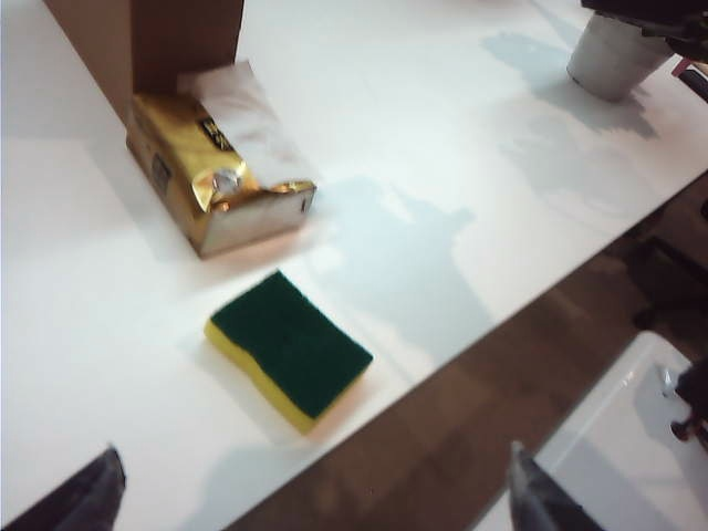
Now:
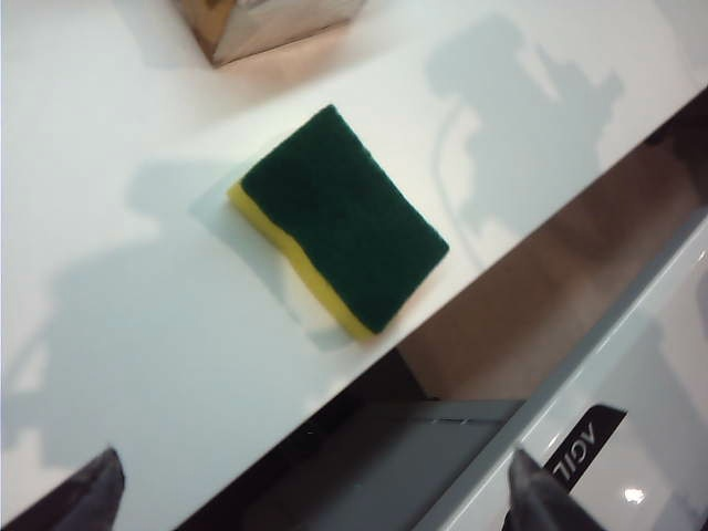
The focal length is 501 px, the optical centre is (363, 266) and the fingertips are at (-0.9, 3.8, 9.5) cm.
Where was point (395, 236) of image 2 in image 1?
[327, 349]
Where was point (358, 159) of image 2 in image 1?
[298, 301]
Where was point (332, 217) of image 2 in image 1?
[279, 339]
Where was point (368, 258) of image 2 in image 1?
[306, 364]
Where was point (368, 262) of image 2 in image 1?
[306, 367]
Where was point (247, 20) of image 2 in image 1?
[221, 227]
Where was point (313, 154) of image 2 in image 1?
[265, 299]
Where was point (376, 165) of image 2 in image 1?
[312, 305]
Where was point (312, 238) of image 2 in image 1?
[263, 352]
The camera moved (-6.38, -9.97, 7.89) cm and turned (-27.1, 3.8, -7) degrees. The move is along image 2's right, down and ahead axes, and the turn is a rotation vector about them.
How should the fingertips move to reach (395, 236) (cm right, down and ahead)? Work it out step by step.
In image 1: (327, 349)
Lens distortion: small
Corrected for the turn = (327, 349) rotated by (27.1, -3.8, 7) degrees = (296, 99)
Shift in y = 99 − 236 = -137 px
Pixels from centre = 99 − 266 = -167 px
Depth = (focal length × move down − pixels from centre × move ahead) / shift = (501 × (-9.97) − (-167) × 7.89) / (-137) = (-4994.97 − (-1317.63)) / (-137) = -3677.34 / (-137) = 26.8 cm
Right of the camera = (x − centre x) × depth / focal length = (395 − 363) × 26.8 / 501 = 1.7 cm
Down from the camera = (y − centre y) × depth / focal length = (236 − 266) × 26.8 / 501 = -1.6 cm
Offset = (right, down, depth) − fingertips = (1.7, -1.6, 26.8) − (-0.9, 3.8, 9.5) = (2.6, -5.4, 17.3) cm
Between the fingers? no
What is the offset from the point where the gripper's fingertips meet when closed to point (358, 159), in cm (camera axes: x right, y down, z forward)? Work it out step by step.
In image 1: (298, 301)
Lens distortion: small
Corrected for the turn = (298, 301) rotated by (27.1, -3.8, 7) degrees = (267, 40)
Shift in y = 40 − 159 = -119 px
Pixels from centre = 40 − 266 = -226 px
Depth = (focal length × move down − pixels from centre × move ahead) / shift = (501 × (-9.97) − (-226) × 7.89) / (-119) = (-4994.97 − (-1783.14)) / (-119) = -3211.83 / (-119) = 27.0 cm
Right of the camera = (x − centre x) × depth / focal length = (358 − 363) × 27.0 / 501 = -0.3 cm
Down from the camera = (y − centre y) × depth / focal length = (159 − 266) × 27.0 / 501 = -5.8 cm
Offset = (right, down, depth) − fingertips = (-0.3, -5.8, 27.0) − (-0.9, 3.8, 9.5) = (0.6, -9.6, 17.5) cm
Between the fingers? no
